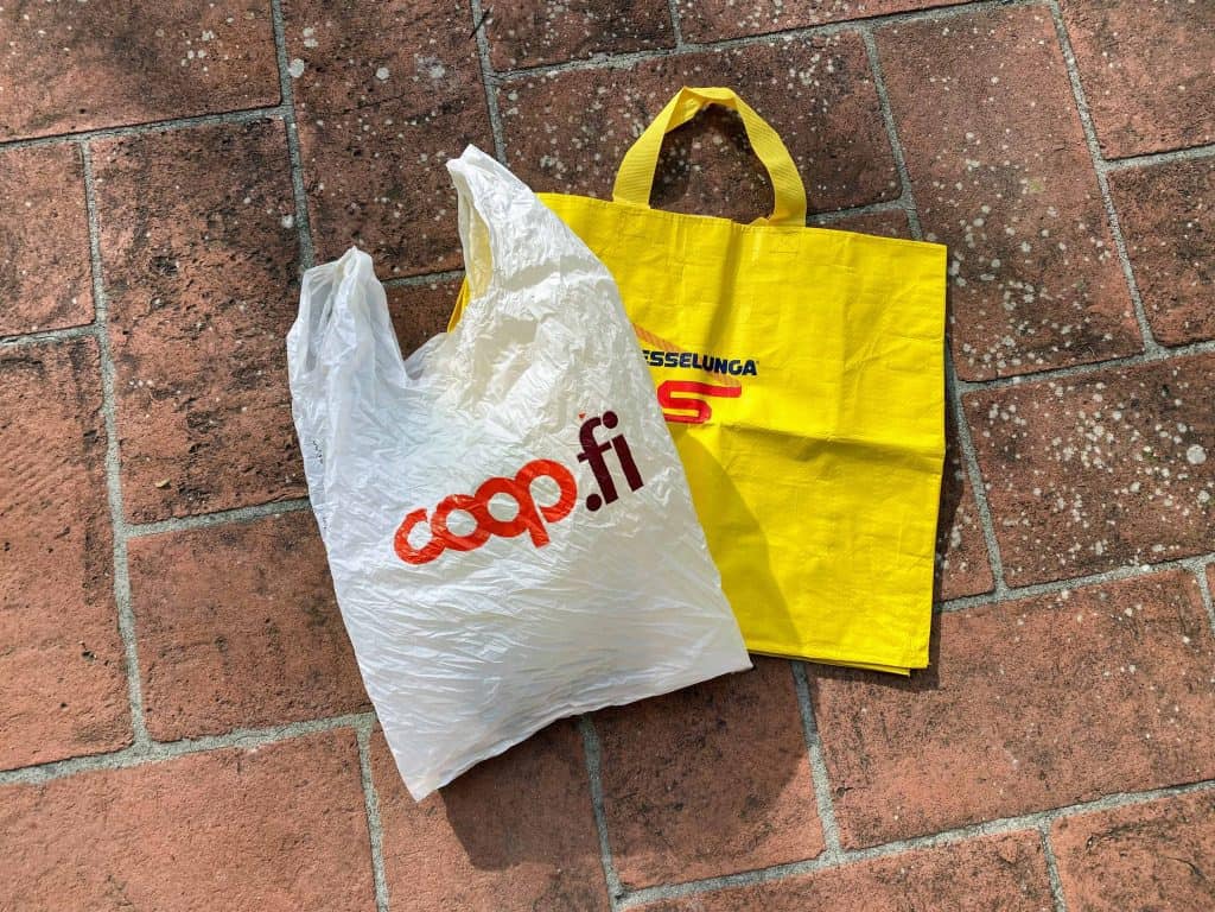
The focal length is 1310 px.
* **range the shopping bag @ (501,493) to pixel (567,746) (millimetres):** 239
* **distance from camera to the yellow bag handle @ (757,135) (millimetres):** 1050
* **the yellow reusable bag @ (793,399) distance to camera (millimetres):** 1034
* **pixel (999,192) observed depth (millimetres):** 1096
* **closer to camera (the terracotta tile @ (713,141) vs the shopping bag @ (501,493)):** shopping bag
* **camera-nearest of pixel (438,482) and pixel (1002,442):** pixel (438,482)
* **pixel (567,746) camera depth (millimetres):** 1042
